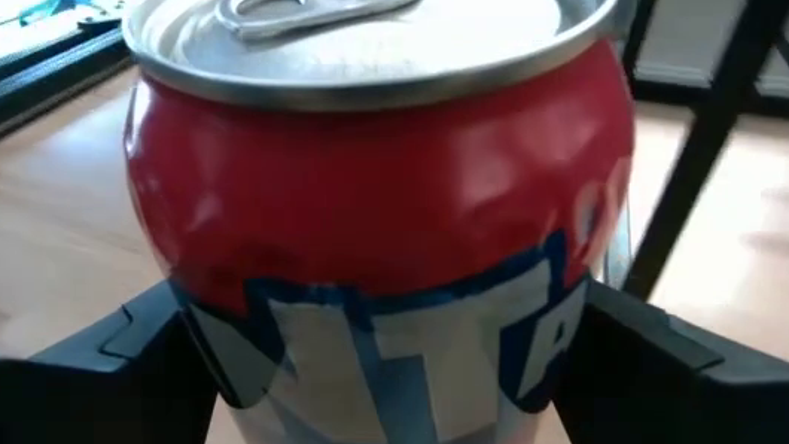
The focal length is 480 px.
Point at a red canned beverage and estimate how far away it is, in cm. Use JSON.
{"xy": [380, 137], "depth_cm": 5.1}
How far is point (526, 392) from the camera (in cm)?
6.9
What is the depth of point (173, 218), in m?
0.059
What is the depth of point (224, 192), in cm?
5.5
